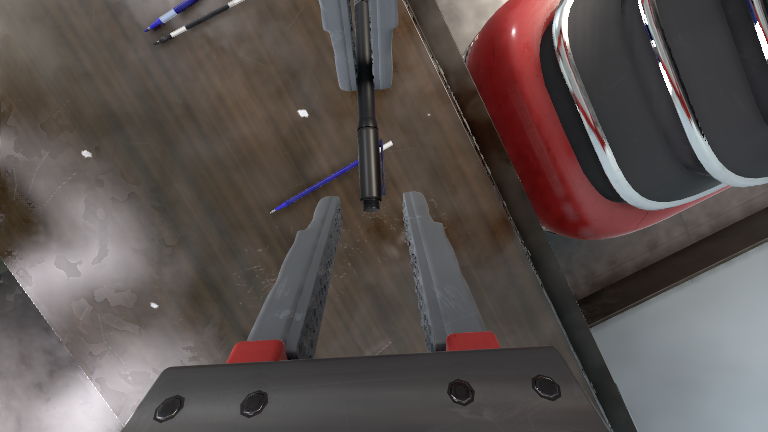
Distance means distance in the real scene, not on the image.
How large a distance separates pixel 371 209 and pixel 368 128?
0.160 ft

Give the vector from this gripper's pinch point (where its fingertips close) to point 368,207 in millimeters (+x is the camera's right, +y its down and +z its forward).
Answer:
(-2, 0, 2)

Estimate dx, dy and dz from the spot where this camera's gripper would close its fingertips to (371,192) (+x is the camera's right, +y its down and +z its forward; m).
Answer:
(-0.001, -0.009, 0.002)

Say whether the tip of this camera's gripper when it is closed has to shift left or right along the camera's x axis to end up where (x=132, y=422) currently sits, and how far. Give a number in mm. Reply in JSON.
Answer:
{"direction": "left", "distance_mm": 37}

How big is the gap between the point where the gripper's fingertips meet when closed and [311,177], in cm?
12.1

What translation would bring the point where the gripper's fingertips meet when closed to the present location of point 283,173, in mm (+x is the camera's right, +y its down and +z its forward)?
(-84, -34, 100)

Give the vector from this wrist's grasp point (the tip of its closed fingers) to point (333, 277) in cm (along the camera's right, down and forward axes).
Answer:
(-4.1, 6.3, 11.3)

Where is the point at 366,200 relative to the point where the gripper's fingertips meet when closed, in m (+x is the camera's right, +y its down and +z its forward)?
(-0.003, -0.004, 0.004)

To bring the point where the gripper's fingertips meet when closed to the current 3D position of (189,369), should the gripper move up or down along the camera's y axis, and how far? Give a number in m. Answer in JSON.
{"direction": "down", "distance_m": 0.036}

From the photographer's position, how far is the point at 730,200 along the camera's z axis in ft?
2.306

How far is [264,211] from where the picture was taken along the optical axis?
272mm

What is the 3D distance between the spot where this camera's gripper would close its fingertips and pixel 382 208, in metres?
0.106

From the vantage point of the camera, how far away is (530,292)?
0.286 metres

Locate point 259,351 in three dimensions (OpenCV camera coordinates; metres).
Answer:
(-0.030, 0.033, 0.072)

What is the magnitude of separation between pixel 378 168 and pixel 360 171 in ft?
0.035

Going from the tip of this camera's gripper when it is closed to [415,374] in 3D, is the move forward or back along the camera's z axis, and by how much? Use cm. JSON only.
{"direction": "back", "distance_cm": 11.2}

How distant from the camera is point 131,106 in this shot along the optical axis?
0.851 feet

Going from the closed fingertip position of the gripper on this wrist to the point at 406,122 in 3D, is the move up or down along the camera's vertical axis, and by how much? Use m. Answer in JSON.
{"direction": "up", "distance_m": 0.078}

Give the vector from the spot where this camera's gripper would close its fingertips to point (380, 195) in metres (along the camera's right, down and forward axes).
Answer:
(0.005, -0.007, 0.005)

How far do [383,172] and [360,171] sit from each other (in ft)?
0.045
